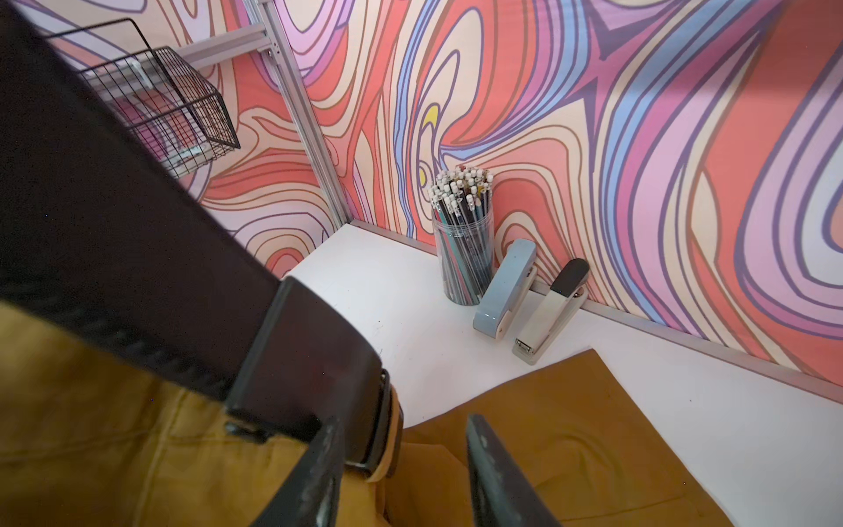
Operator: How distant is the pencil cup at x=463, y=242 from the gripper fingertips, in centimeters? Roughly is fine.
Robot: 33 cm
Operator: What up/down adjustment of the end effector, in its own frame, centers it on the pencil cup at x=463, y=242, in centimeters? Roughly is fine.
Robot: 7 cm down
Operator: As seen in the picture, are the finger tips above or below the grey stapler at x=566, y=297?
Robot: Below
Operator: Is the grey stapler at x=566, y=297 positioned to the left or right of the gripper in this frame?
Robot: Right
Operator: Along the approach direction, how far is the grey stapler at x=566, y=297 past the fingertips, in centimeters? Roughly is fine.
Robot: 27 cm
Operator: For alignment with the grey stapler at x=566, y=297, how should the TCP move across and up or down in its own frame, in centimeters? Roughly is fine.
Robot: 21 cm right; 13 cm down
